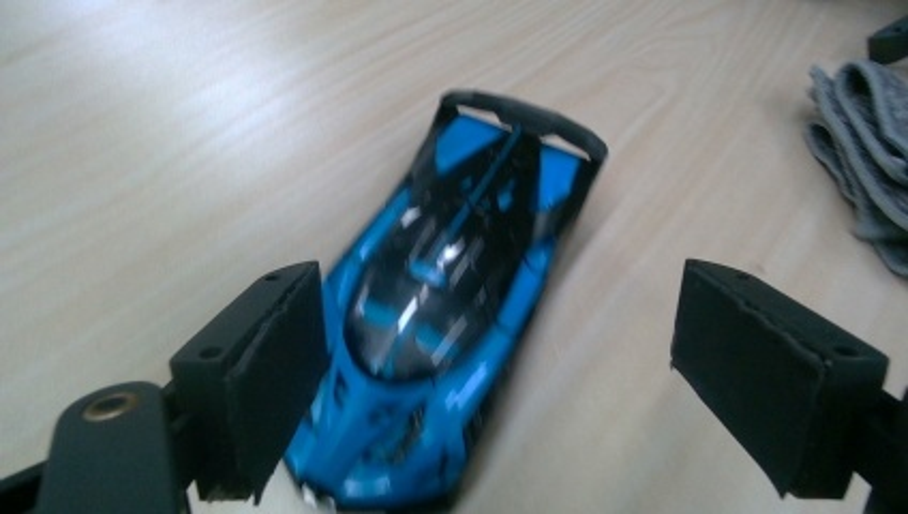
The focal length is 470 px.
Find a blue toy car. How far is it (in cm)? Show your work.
Pixel: (435, 279)
Edge pixels: (339, 261), (516, 341)
Size in pixels = √((516 - 339)² + (341 - 261)²) = 194 px
True size ≈ 6.4 cm
Distance from the camera = focal length · true size / size in pixels = 470 · 6.4 / 194 = 15.5 cm
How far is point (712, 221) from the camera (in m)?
0.20
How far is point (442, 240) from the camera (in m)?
0.15
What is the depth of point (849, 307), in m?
0.18
